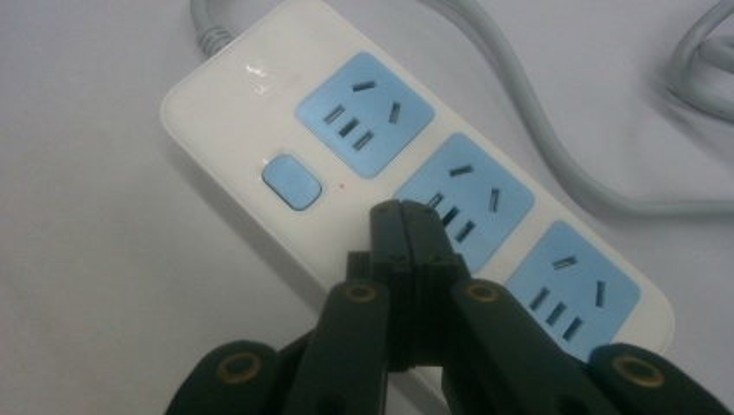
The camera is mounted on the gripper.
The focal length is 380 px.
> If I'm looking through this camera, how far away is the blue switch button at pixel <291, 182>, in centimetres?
About 11.3 centimetres.
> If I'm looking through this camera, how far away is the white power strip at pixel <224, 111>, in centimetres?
About 11.7 centimetres.
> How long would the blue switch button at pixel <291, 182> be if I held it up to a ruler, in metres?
Around 0.018 metres, longest side.
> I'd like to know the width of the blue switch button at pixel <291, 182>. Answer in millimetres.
Roughly 11 millimetres.
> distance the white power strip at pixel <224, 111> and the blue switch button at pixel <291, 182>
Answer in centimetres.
My estimate is 3.2 centimetres.
